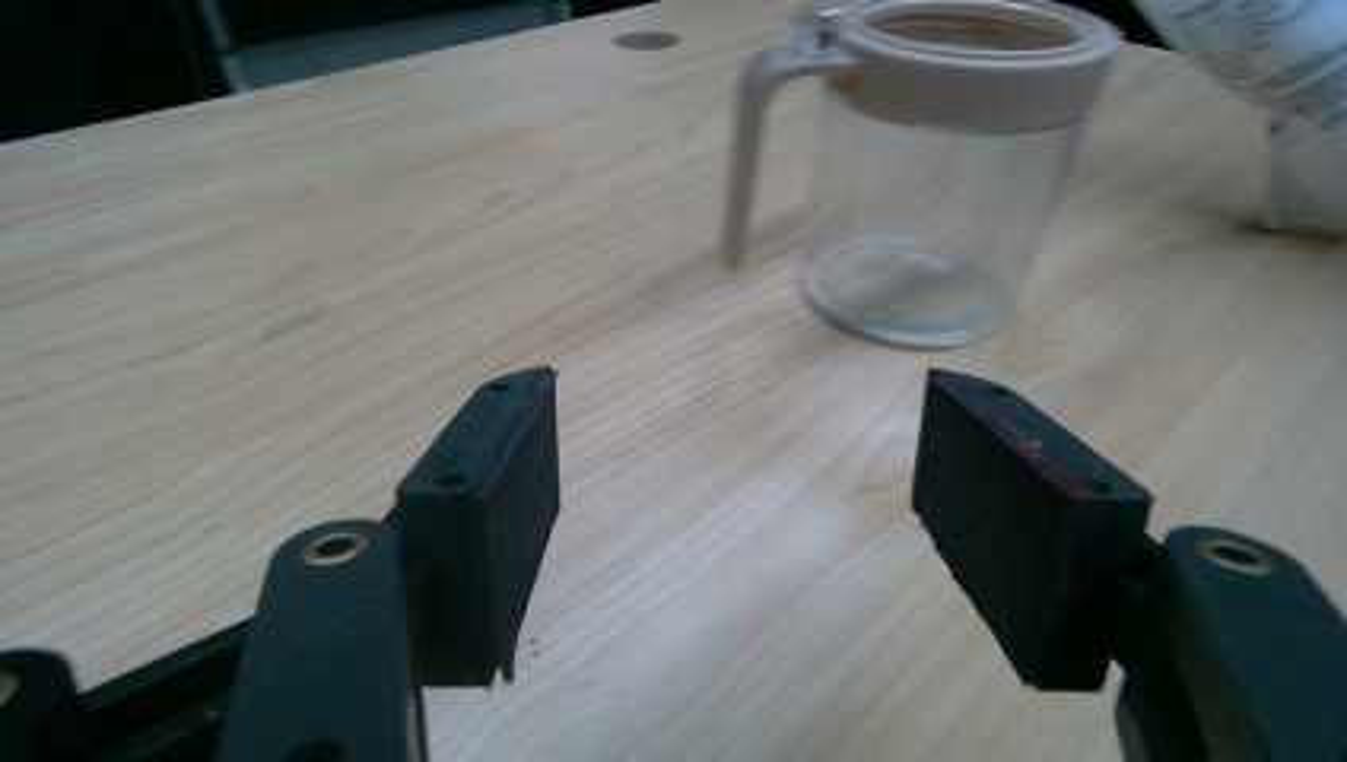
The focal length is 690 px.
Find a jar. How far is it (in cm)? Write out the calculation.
Pixel: (938, 176)
Edge pixels: (742, 80), (1057, 209)
Span in pixels = √((1057 - 742)² + (209 - 80)²) = 340 px
Real span ≈ 10.4 cm
Depth = focal length · real span / span in pixels = 690 · 10.4 / 340 = 21.1 cm
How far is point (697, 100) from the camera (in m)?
0.413
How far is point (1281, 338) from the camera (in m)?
0.235
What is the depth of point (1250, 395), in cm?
21.4
